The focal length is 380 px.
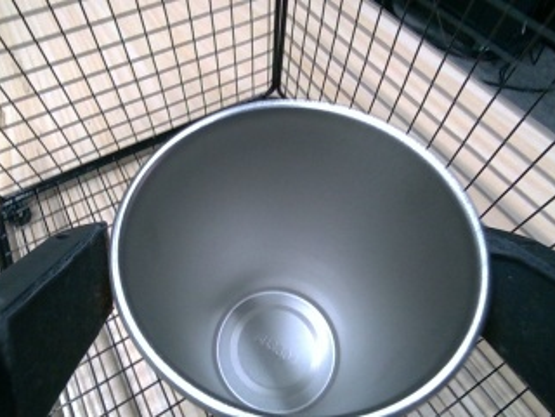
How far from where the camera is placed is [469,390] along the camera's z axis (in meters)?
0.18

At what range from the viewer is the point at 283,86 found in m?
0.29

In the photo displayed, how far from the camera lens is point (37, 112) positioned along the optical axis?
0.862 feet

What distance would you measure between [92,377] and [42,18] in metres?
0.32

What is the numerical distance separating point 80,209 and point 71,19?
0.21m

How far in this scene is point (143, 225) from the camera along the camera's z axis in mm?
88

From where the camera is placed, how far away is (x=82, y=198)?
8.77 inches

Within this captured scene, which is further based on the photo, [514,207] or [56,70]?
[56,70]

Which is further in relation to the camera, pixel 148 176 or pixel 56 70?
pixel 56 70

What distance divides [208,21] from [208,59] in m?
0.05

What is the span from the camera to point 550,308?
0.233 ft

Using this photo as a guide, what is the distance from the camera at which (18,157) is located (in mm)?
239

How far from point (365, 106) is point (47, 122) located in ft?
0.75

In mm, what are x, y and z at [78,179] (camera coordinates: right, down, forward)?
(-126, -18, 229)

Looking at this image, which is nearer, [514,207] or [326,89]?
[514,207]

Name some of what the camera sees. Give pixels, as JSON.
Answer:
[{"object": "cup", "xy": [297, 261]}]

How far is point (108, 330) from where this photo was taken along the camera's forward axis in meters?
0.18

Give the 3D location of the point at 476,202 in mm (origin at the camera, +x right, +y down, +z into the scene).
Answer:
(121, -4, 240)
